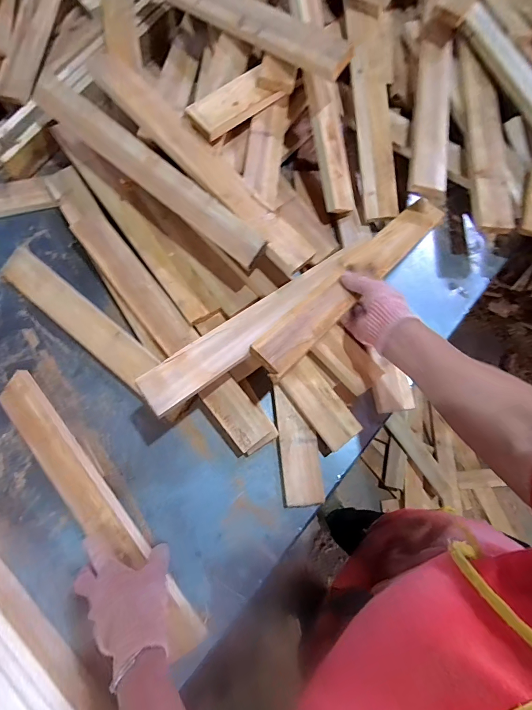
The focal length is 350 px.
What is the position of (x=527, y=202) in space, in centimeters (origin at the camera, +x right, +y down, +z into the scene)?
(49.1, -28.5, 65.3)

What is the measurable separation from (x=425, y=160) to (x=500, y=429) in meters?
0.542

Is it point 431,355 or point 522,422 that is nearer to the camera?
point 522,422

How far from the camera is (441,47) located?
2.433 feet

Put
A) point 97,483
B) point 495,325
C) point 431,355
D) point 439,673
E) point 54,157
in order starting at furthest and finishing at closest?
point 495,325, point 54,157, point 97,483, point 431,355, point 439,673

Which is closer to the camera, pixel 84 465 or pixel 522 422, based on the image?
pixel 522 422

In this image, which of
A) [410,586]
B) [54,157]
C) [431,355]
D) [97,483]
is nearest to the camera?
[410,586]

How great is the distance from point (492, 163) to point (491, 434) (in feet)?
1.899

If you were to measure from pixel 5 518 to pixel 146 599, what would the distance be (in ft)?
0.928

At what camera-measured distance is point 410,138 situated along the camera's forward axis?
689 millimetres

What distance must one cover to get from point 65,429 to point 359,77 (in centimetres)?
83.0

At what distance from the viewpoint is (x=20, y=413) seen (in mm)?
557

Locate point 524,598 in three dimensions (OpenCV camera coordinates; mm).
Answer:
(152, 143, 205)

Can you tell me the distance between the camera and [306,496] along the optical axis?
0.541m

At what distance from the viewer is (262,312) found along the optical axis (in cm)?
52.1

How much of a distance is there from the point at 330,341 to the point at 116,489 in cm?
41.4

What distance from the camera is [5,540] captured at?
541 millimetres

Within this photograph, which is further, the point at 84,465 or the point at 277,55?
the point at 277,55

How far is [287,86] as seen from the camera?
24.01 inches

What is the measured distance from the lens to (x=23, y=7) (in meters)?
0.688

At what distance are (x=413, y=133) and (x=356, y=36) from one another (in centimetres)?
21.4

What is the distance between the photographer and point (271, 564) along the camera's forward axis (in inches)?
21.10

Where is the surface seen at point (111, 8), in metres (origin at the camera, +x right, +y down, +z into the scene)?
(-0.320, -0.719, 0.724)
